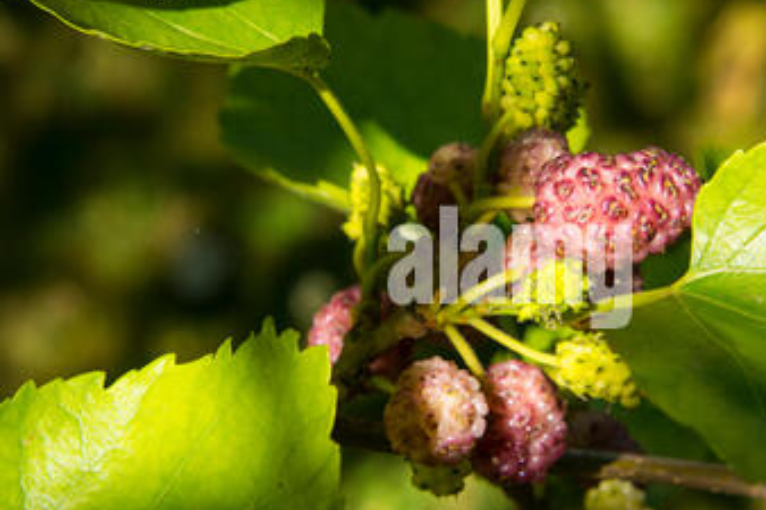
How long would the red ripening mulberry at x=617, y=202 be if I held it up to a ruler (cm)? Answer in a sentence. In real life, the red ripening mulberry at x=617, y=202 is about 1.9 cm long.
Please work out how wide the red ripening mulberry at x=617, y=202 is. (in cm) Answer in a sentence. The real-world width of the red ripening mulberry at x=617, y=202 is close to 1.3 cm.
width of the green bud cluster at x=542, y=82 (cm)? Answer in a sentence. The green bud cluster at x=542, y=82 is roughly 1.0 cm across.
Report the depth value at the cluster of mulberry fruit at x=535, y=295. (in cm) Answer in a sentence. Relative to the camera, the cluster of mulberry fruit at x=535, y=295 sits at a depth of 19.4 cm.
